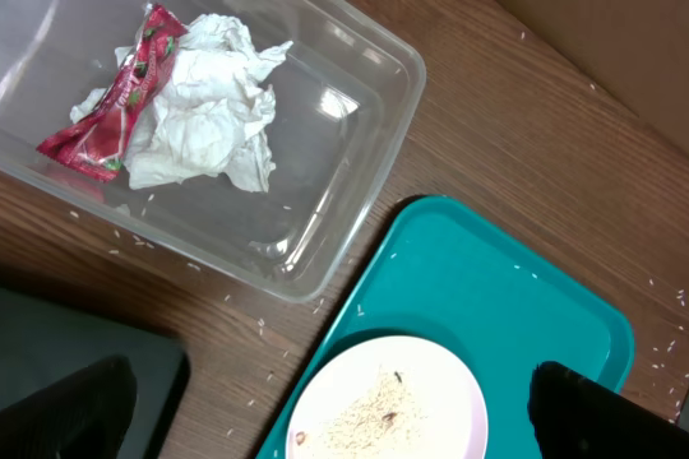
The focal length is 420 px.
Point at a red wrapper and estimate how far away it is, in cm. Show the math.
Position in the image: (87, 147)
Edge pixels: (71, 167), (185, 28)
Apparent size = √((185 - 71)² + (167 - 28)²) = 180 px
Physical size ≈ 12.9 cm
Distance = focal length · physical size / apparent size = 420 · 12.9 / 180 = 30.1 cm
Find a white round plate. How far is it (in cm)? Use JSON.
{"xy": [433, 370], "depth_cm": 38.2}
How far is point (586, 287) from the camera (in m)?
0.434
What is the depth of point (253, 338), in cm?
35.6
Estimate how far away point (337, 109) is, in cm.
36.4
